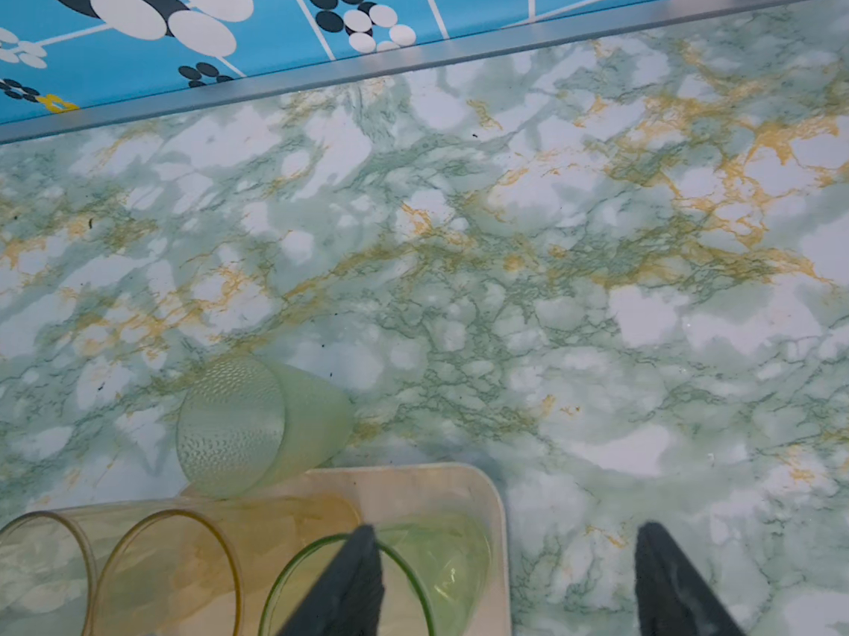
**In gripper-forward terms, how far away is the pale green tumbler @ (264, 419) from the tips?
A) 16.0cm
B) 25.1cm**
A)

